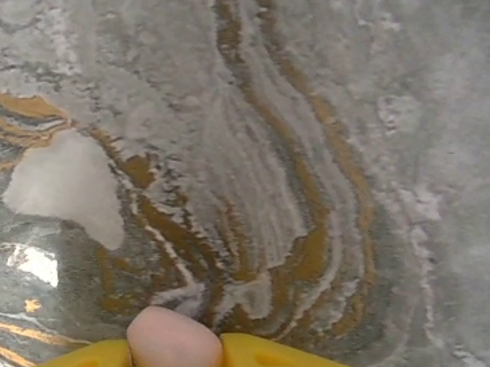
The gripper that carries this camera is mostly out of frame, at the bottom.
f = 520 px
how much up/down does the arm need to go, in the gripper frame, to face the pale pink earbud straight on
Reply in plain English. Looking through the wrist camera, the vertical separation between the gripper's forward line and the pale pink earbud is 0.6 centimetres up.
